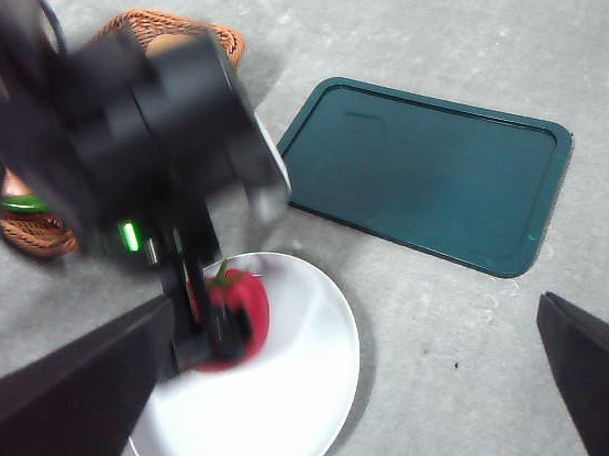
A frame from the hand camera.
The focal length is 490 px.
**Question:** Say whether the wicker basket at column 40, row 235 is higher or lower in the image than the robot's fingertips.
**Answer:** higher

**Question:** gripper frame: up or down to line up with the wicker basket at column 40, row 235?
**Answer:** down

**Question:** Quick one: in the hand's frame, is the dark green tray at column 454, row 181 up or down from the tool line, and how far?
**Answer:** down 0.082 metres

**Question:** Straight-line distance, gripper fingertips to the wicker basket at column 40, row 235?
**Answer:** about 0.442 metres

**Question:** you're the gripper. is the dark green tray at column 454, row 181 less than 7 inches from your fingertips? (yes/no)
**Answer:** no

